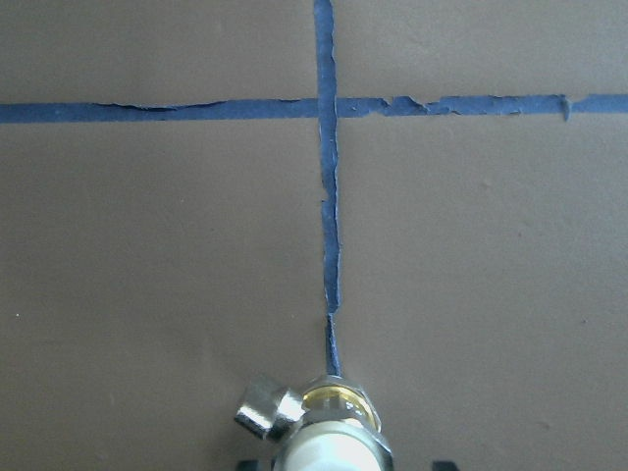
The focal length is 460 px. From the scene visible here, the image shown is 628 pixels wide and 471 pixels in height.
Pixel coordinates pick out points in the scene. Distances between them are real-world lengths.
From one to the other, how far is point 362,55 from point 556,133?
110 millimetres

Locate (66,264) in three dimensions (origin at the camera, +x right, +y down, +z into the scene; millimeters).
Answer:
(-123, 13, 226)

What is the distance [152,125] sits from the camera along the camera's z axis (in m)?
0.23

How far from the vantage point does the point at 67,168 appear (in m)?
0.23

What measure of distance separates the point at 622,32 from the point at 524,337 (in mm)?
172

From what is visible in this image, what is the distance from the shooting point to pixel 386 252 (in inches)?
9.17

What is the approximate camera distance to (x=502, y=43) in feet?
0.79

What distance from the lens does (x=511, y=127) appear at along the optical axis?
23.9 cm

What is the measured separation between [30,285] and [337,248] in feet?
0.50

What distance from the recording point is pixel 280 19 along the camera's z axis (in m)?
0.23

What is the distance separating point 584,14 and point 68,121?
0.904 ft

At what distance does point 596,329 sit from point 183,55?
0.837ft

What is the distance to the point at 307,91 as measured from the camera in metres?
0.23

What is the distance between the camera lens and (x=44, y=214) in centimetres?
22.6

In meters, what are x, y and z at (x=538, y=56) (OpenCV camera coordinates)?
(0.118, -0.096, 0.241)

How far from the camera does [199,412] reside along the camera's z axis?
226 millimetres

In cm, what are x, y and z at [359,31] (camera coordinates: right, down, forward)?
(2.3, -10.7, 23.7)

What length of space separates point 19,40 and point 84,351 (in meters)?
0.16
